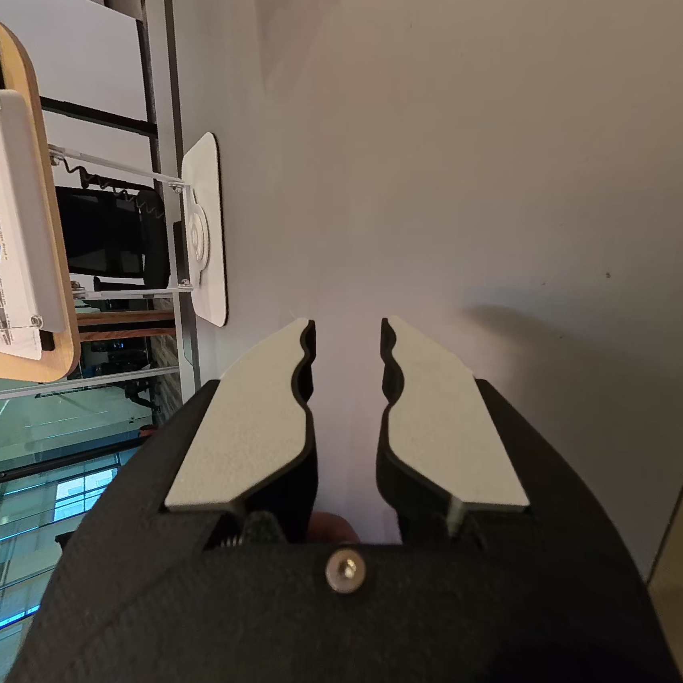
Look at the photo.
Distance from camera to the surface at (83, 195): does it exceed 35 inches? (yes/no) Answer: Yes.
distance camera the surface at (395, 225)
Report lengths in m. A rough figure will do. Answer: 0.17 metres.
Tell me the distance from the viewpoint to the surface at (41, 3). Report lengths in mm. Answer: 3225 millimetres.
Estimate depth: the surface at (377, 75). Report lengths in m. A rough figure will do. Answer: 0.17 metres.
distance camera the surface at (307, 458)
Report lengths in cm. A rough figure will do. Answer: 7 centimetres.
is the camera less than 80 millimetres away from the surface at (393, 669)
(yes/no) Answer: Yes.
